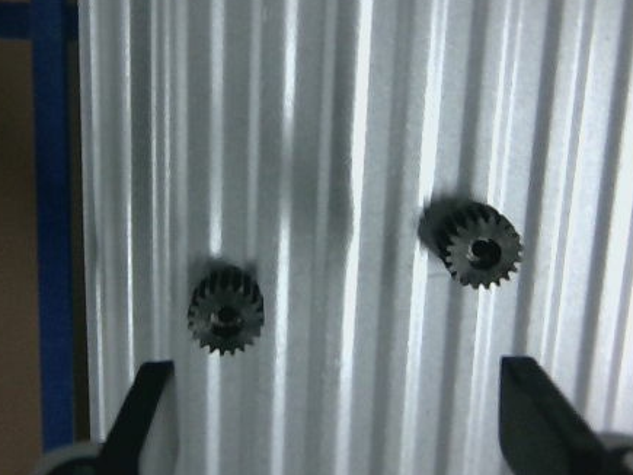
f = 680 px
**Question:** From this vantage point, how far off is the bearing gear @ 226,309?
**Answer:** Around 20 cm

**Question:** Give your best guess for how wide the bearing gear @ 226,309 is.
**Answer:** Around 2 cm

